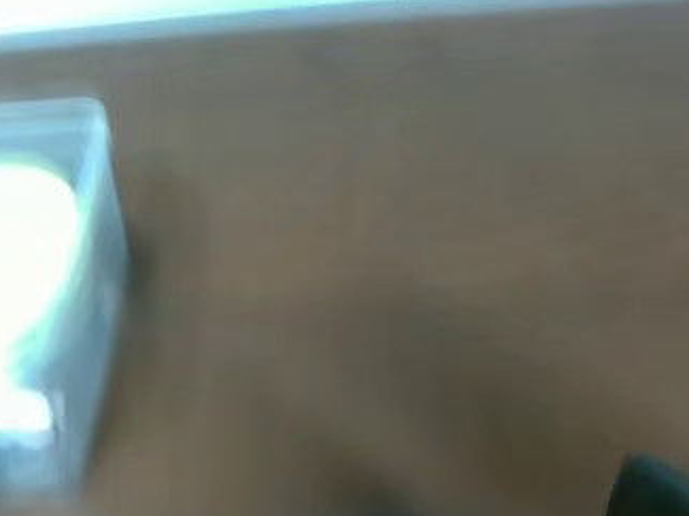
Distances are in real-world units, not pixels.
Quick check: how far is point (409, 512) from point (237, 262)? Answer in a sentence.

The real-world distance between point (409, 512) and point (237, 262) is approximately 17.6 cm.

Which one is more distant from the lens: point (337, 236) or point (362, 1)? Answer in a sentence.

Between point (337, 236) and point (362, 1), the greater distance from the camera belongs to point (362, 1).

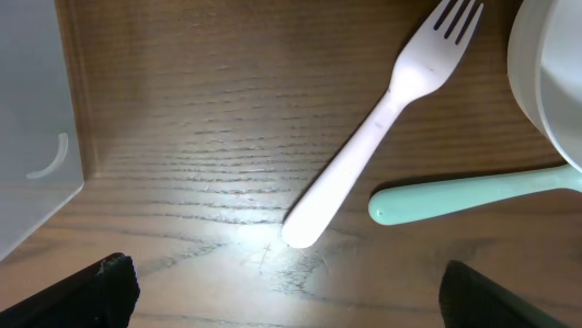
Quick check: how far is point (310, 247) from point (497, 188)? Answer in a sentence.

The real-world distance between point (310, 247) and point (497, 188) is approximately 11.0 cm.

